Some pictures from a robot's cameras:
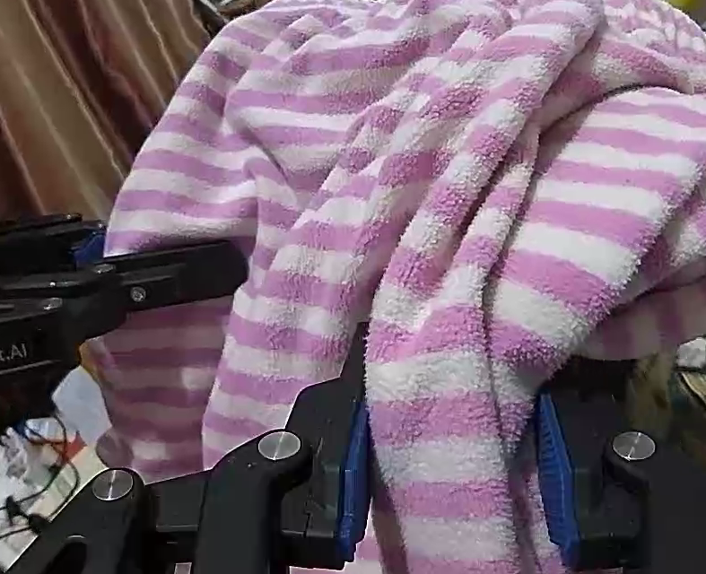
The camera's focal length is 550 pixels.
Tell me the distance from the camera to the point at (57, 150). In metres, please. 1.43 m
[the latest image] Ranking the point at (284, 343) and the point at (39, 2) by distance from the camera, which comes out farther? The point at (39, 2)
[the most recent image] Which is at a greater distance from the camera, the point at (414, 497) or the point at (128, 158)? The point at (128, 158)
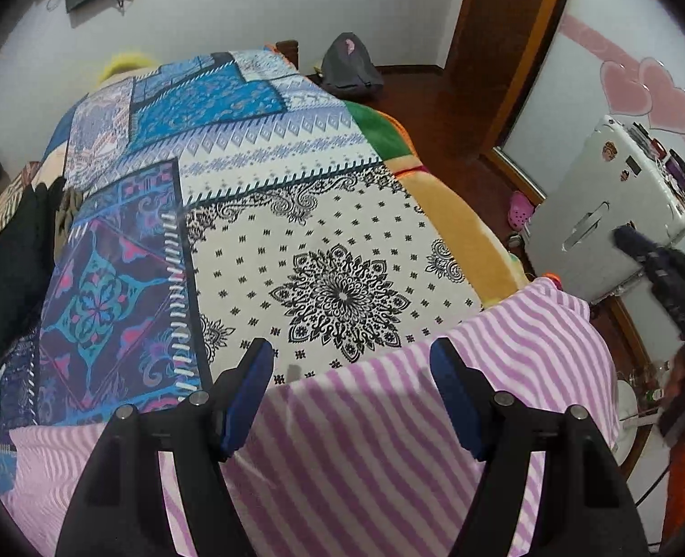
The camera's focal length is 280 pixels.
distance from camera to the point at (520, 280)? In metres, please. 0.24 m
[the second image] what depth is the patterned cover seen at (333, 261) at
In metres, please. 0.23 m
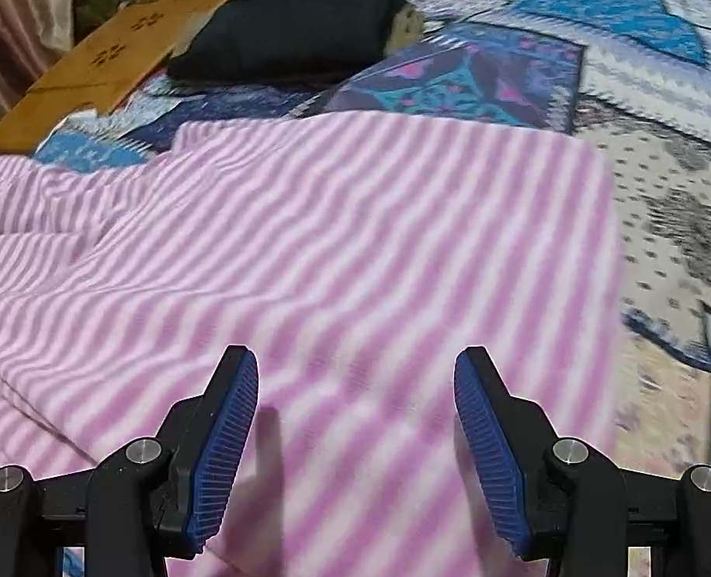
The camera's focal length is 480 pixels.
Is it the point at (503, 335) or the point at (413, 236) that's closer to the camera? The point at (503, 335)
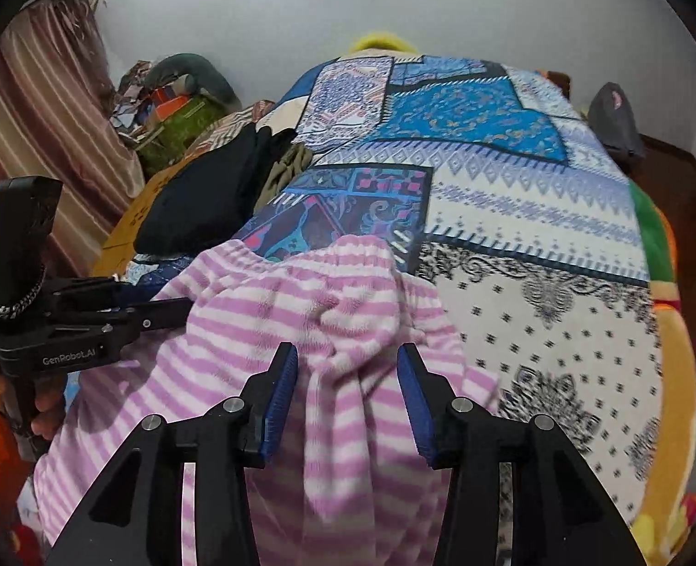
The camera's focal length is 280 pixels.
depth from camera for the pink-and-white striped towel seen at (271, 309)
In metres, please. 0.14 m
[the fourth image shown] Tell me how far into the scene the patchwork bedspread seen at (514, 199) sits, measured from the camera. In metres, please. 0.21 m
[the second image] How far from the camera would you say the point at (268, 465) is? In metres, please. 0.11 m
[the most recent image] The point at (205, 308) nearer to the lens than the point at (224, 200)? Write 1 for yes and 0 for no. 1
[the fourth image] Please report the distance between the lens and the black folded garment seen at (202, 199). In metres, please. 0.33 m
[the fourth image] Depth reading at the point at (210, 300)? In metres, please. 0.16 m
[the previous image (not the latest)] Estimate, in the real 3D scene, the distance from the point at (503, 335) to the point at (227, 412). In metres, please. 0.11 m
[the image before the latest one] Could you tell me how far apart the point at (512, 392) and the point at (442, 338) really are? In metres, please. 0.03 m
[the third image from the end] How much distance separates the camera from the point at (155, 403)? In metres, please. 0.13 m
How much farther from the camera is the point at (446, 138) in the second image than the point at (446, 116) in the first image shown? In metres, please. 1.08 m
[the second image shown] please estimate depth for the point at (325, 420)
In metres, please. 0.13 m
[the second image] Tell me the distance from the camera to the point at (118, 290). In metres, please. 0.19 m
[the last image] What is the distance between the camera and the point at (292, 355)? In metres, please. 0.11 m
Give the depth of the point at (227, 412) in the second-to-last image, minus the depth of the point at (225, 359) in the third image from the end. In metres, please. -0.06 m
